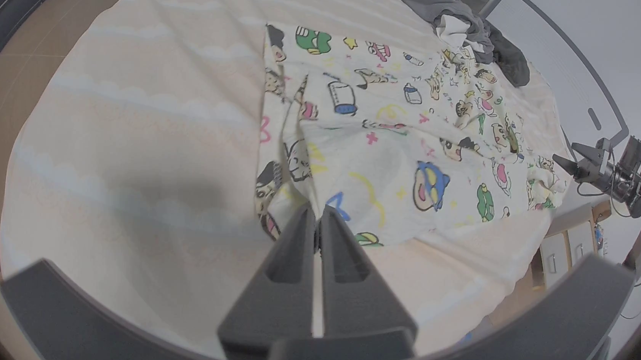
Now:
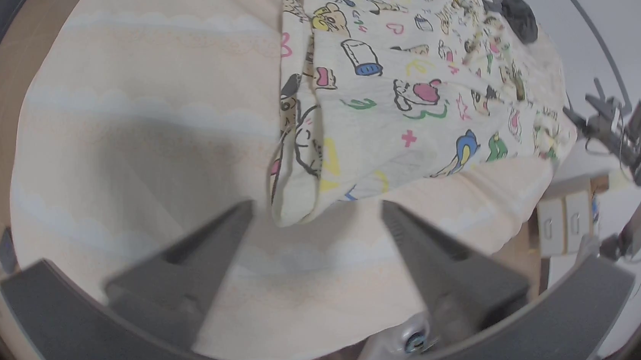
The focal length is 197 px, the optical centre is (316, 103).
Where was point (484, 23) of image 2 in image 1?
[476, 76]
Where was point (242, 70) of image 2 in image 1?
[218, 166]
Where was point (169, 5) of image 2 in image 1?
[150, 81]
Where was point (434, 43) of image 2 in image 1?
[423, 114]
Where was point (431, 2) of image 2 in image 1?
[422, 66]
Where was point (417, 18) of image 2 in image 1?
[406, 88]
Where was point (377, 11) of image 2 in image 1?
[364, 85]
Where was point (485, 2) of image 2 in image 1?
[477, 53]
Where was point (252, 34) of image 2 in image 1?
[231, 123]
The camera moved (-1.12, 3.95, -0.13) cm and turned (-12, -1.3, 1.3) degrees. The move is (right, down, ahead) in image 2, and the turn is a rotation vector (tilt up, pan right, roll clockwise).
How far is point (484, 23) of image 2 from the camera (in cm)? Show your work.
In image 1: (476, 76)
Lens distortion: too large to triangulate
Depth by eye: about 35.4 cm
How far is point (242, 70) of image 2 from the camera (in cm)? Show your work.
In image 1: (218, 166)
Lens distortion: too large to triangulate
Depth by eye: about 12.8 cm
